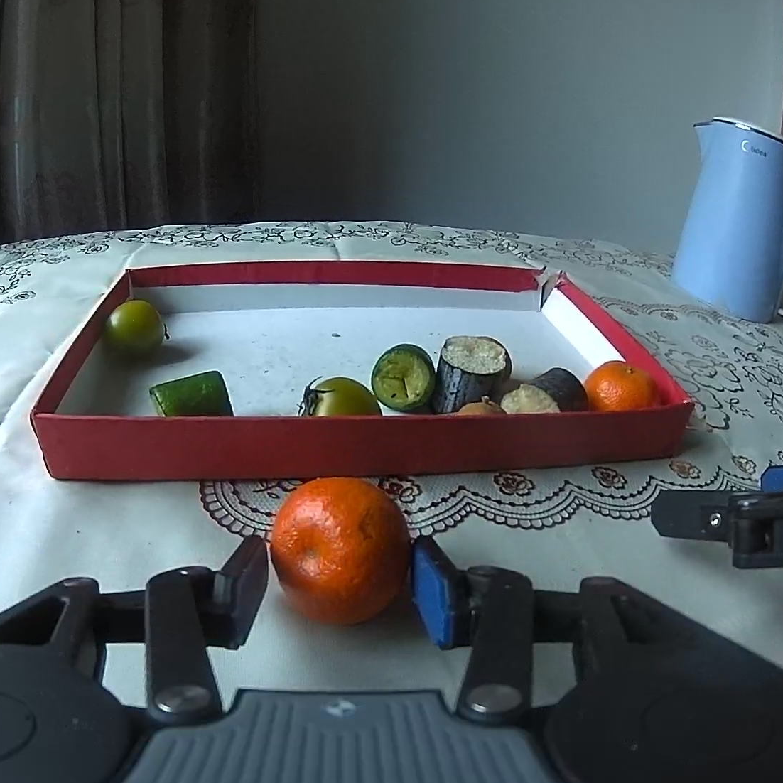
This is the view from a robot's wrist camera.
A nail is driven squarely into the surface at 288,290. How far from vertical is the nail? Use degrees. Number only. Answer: 69
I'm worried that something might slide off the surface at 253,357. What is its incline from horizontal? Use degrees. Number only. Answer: 1
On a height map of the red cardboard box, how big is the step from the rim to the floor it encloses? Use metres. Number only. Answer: 0.030
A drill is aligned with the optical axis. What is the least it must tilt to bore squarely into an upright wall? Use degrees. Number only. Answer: 30
